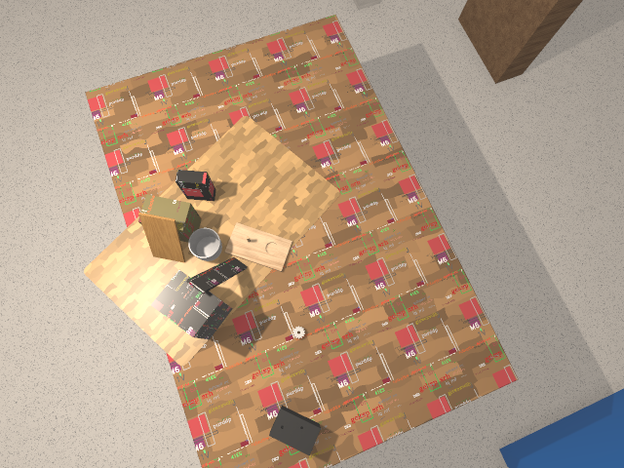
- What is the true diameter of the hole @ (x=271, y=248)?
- Around 3 centimetres.
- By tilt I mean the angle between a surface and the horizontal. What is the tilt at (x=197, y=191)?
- Around 90°.
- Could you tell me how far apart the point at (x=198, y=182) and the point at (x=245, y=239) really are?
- Around 17 centimetres.
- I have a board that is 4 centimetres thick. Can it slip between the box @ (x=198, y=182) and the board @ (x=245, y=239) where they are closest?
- Yes.
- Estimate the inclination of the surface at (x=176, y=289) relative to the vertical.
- Around 90°.
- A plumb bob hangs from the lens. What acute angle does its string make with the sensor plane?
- Around 74°.
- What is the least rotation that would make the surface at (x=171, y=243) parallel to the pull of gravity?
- Around 21°.
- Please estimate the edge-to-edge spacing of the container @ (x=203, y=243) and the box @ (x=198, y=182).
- Around 8 centimetres.
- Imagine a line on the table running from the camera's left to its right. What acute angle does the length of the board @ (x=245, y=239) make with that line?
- Around 18°.
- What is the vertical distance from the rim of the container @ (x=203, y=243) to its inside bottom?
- Around 5 centimetres.
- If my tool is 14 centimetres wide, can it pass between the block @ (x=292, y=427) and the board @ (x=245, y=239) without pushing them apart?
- Yes.
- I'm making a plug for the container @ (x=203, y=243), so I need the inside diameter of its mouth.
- Around 7 centimetres.
